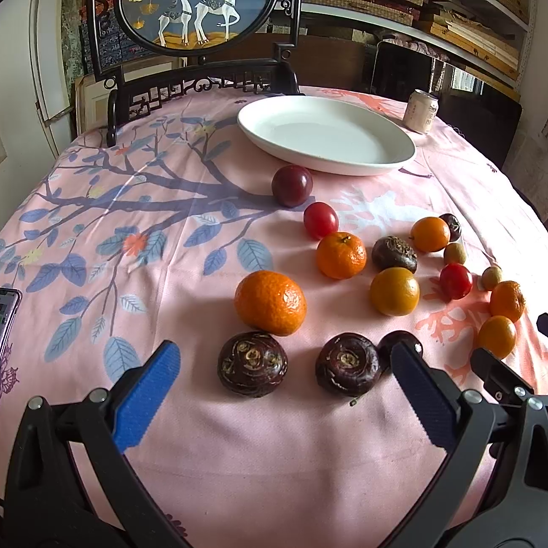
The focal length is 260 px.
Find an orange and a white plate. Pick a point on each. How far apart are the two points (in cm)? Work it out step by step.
Orange: at (271, 303), depth ≈ 14.0 cm
White plate: at (320, 134), depth ≈ 35.5 cm
Gap in the image plane ≈ 23.1 cm
Depth gap = 35.5 - 14.0 = 21.5 cm
Total distance = √(gap in the image plane² + depth gap²) = √(23.1² + 21.5²) = 31.6 cm
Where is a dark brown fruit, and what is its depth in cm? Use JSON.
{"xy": [252, 360], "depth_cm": 13.7}
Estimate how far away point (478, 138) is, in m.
1.26
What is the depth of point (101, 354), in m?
0.14
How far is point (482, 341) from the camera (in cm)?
15.9
